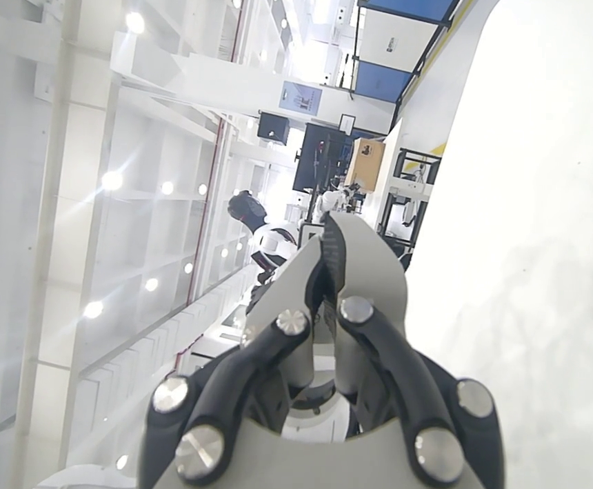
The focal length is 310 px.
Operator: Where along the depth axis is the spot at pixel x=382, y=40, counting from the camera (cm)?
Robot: 368.6 centimeters
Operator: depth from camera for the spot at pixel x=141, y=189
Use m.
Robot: 4.125 meters
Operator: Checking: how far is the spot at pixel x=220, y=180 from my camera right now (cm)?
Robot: 525.0 centimeters
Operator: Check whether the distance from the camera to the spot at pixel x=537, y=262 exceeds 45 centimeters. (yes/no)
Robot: no
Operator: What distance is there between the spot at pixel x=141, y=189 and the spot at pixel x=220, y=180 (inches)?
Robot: 53.8 inches
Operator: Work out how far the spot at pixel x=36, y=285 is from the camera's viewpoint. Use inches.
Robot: 126.1 inches
